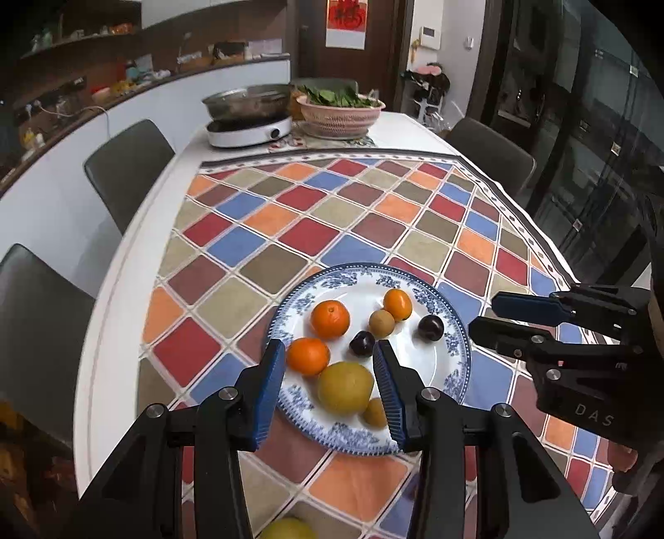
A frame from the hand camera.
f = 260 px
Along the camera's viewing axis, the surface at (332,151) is 57.3 centimeters out.
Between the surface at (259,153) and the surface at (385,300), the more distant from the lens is the surface at (259,153).
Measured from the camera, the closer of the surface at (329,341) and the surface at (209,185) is the surface at (329,341).
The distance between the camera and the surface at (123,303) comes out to 27.8 centimeters.
